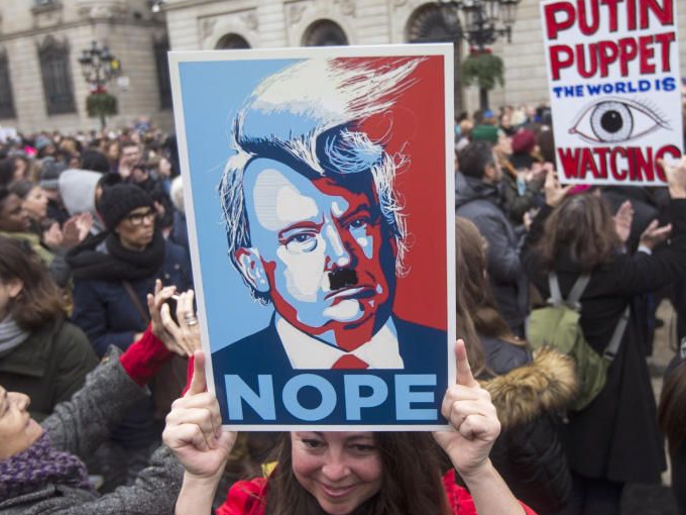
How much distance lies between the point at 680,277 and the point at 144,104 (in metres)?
28.5

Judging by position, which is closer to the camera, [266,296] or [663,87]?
[266,296]

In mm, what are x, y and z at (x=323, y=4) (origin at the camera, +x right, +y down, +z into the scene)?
(-588, -7848, 20864)

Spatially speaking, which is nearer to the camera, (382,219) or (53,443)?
(382,219)

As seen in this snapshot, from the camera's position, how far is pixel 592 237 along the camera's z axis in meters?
2.67

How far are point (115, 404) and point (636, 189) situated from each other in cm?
319

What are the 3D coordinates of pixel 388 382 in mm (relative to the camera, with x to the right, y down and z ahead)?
(86, 231, 1223)

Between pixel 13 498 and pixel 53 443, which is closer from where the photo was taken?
pixel 13 498

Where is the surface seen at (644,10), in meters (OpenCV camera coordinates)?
(1.50, -1.23, 3.24)

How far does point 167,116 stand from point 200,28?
245 inches

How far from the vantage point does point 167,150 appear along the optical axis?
11313mm

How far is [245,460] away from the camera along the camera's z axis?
218 centimetres

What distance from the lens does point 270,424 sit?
126 centimetres

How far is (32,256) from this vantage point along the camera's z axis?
2.80m

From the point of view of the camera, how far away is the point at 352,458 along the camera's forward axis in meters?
1.33

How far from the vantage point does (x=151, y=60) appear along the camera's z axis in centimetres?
2895

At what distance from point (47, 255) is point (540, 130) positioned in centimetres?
439

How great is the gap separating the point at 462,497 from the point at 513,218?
13.1ft

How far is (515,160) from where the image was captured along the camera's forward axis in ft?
21.5

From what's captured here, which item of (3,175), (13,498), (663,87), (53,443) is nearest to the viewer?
(13,498)

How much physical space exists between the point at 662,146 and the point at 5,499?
3.07 metres

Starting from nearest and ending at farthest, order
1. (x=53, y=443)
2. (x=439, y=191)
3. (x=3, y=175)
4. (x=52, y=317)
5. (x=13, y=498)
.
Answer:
(x=439, y=191) < (x=13, y=498) < (x=53, y=443) < (x=52, y=317) < (x=3, y=175)

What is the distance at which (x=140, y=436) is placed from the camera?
10.4 feet
